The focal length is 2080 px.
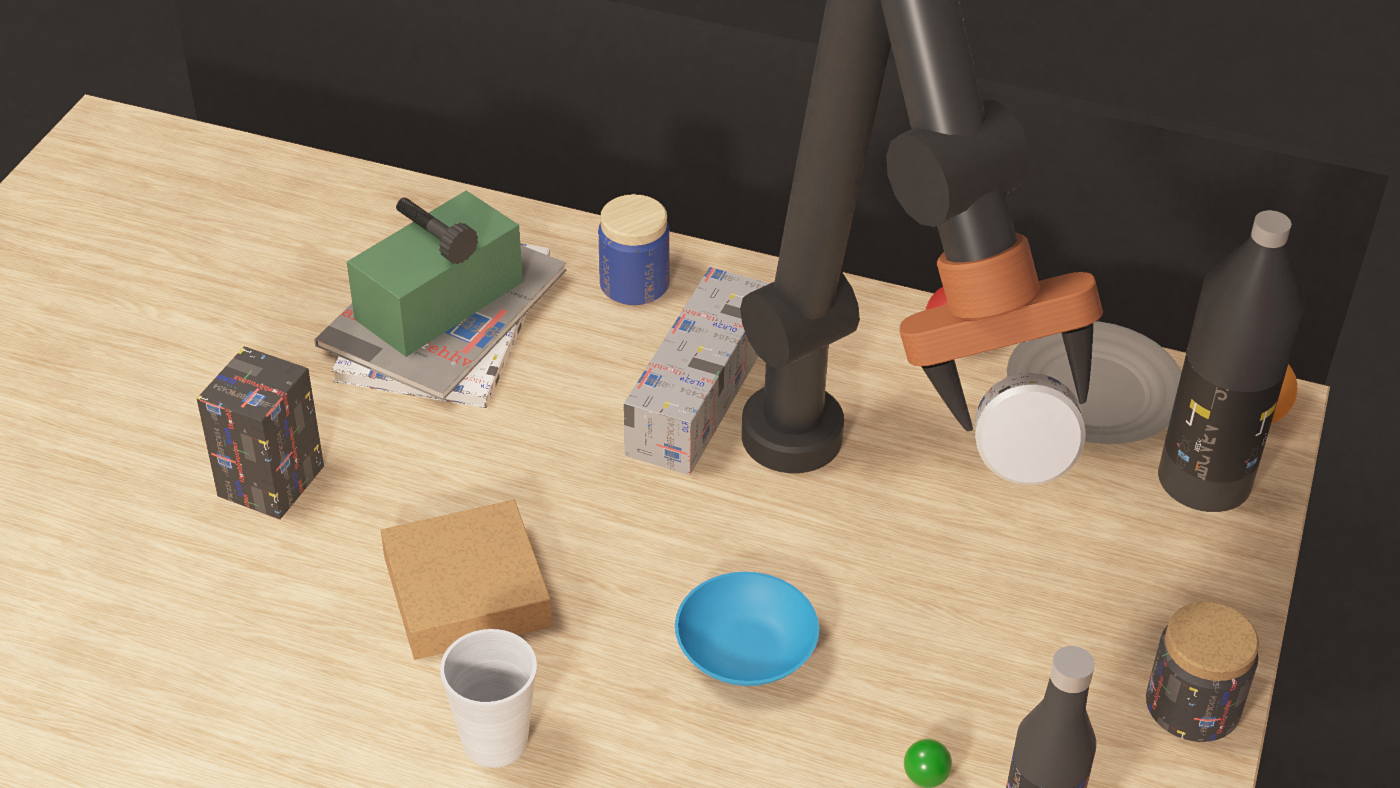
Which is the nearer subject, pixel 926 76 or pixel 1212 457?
pixel 926 76

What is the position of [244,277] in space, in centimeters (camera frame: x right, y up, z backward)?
(-47.0, 12.0, -214.5)

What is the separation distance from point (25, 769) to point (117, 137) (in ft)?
2.808

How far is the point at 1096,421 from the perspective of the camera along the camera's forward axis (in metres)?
2.005

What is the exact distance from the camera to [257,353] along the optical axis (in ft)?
6.152

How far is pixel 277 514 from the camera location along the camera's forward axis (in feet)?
6.228

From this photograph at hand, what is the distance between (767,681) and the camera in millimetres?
1738

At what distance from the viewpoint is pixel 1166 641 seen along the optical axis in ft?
5.586

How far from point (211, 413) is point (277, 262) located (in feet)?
1.176

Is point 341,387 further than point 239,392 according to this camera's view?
Yes

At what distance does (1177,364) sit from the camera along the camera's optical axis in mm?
2044

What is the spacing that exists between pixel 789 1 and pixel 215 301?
210.5cm

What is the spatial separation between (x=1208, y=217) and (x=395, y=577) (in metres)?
0.982

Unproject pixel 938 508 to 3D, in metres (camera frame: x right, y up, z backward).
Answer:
(0.221, -0.106, -1.925)

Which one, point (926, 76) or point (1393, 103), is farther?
point (1393, 103)

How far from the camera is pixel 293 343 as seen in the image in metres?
2.074

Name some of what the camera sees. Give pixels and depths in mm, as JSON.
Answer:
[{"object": "box", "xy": [261, 432], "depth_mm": 1825}, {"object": "jar", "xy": [634, 250], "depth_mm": 2066}]

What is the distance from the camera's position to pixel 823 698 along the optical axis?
176.5cm
